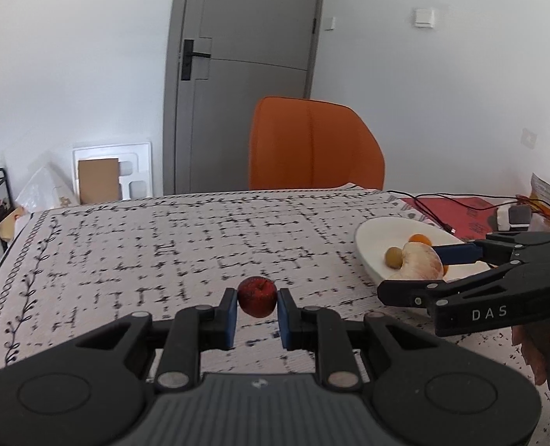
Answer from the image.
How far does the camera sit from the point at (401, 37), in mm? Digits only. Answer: 989
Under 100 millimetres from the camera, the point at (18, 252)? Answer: No.
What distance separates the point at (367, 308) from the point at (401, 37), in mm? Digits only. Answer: 1234
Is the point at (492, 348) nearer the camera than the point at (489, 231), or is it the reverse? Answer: point at (492, 348)
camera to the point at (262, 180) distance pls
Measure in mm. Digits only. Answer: 689
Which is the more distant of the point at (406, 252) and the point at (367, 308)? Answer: point at (367, 308)
